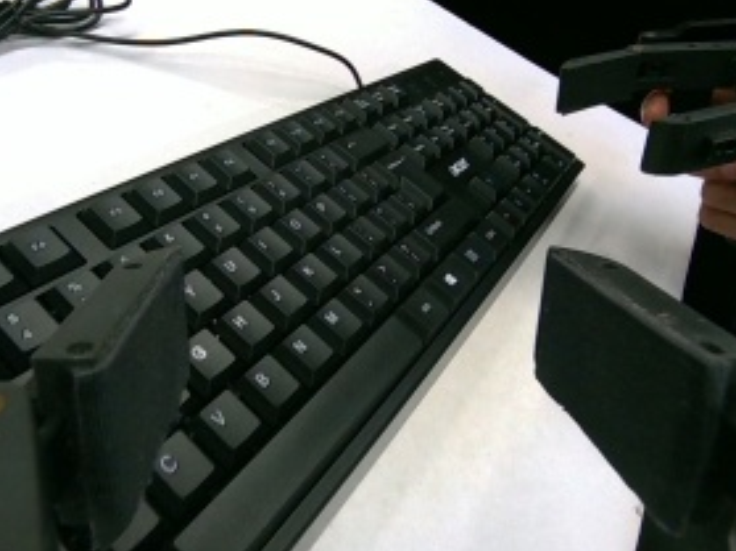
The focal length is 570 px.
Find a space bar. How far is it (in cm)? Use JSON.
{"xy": [241, 518], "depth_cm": 14.6}
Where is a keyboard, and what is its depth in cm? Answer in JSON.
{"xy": [352, 220], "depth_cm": 24.9}
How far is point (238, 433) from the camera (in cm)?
16.0
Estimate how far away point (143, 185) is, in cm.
21.1
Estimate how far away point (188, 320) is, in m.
0.18
